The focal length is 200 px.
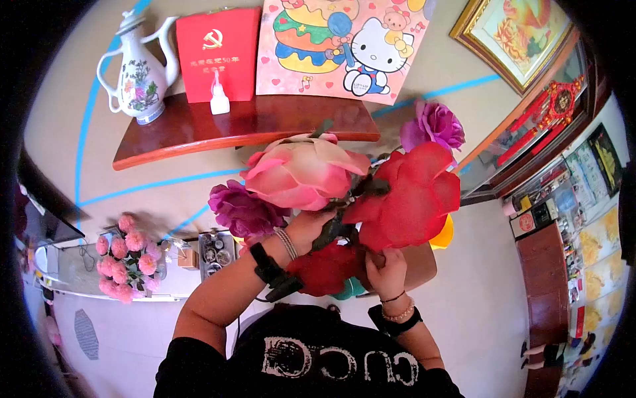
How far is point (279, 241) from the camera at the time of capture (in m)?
0.314

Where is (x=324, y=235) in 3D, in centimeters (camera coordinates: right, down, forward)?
(0.0, 4.1, 38.1)

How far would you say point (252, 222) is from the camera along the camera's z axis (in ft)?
1.363

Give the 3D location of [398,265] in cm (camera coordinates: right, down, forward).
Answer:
(13.6, 9.6, 35.0)

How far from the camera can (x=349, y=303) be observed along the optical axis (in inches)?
53.24

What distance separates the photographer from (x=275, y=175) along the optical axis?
260 millimetres

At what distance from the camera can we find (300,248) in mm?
333

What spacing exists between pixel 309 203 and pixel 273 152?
89 millimetres

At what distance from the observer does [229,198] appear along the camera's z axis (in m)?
0.390

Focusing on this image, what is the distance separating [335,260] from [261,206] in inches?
7.83

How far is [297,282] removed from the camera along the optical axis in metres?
0.326

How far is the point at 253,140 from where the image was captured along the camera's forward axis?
0.324 metres

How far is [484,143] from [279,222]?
1.068 m

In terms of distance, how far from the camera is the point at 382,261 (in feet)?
1.137

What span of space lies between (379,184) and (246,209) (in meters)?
0.265

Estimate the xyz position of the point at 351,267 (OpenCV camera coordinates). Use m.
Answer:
(0.062, 0.124, 0.460)

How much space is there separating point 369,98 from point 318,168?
0.258 meters
